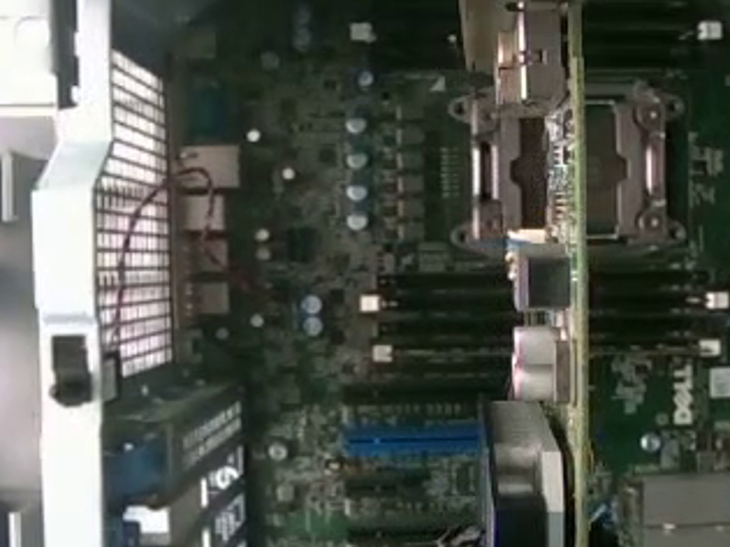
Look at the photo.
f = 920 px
Q: From where the camera sits, does the spot at (677, 246) lie nearer than the spot at (49, 283)? (yes/no)
A: No.
Q: Estimate the extra distance from the camera to the spot at (186, 10) compared with the spot at (110, 38). Roughly is fine.
A: 7 cm.
Q: Now find how far the spot at (677, 246) is from the spot at (214, 450). Roughly is fine.
A: 21 cm.
Q: For this image, determine the depth of the spot at (631, 28). Roughly is fine.
A: 39 cm.
Q: What's the distance to the spot at (344, 135) from the camera position? Roughly is fine.
A: 40 cm.
Q: Estimate depth: the spot at (214, 450). Roughly is fine.
A: 36 cm.
